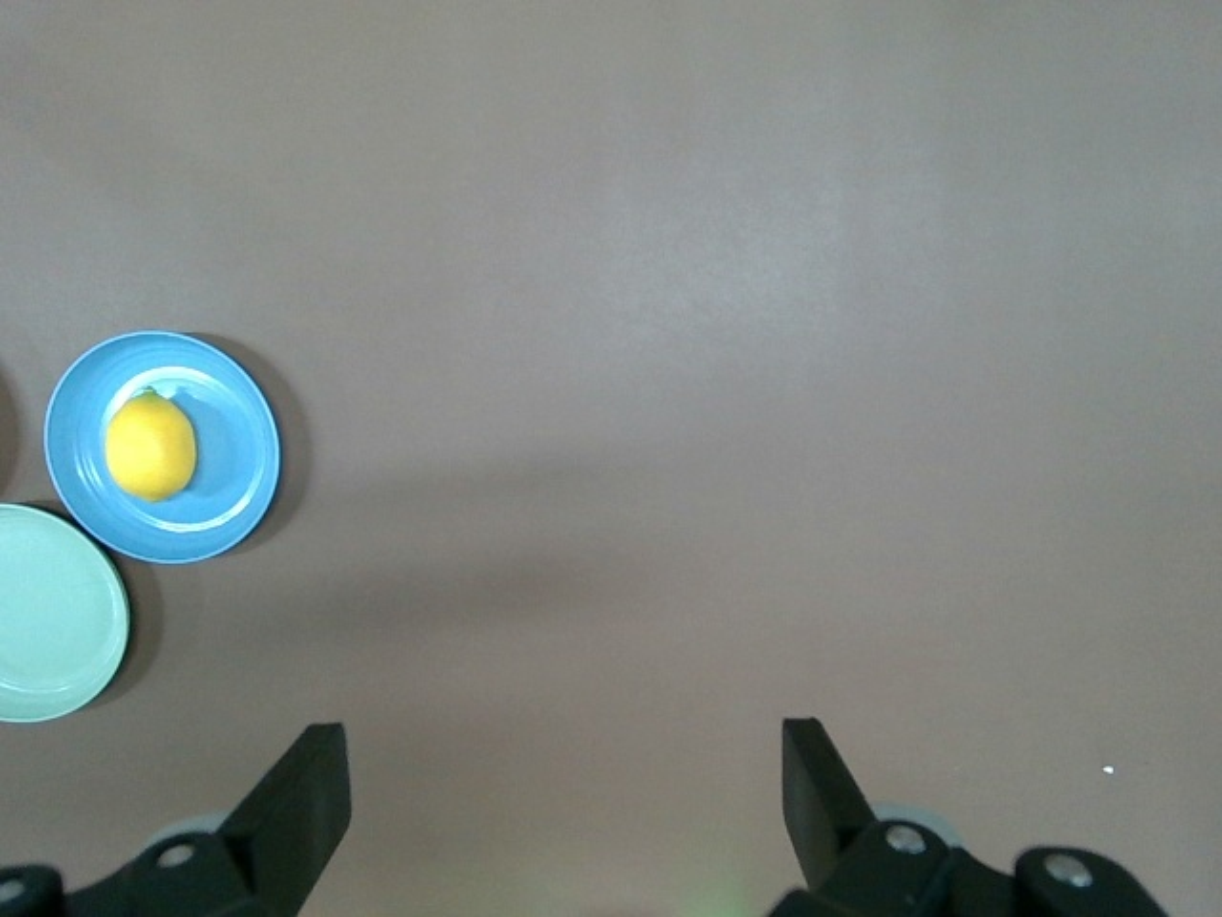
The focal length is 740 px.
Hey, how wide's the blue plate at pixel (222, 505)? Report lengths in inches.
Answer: 7.7 in.
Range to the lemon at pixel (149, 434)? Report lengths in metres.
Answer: 0.578 m.
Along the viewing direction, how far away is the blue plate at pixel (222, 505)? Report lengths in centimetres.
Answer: 63.5 cm.
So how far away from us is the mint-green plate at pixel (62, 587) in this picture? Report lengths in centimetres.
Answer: 64.8 cm.
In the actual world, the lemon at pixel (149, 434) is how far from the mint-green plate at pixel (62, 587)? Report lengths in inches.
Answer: 7.6 in.
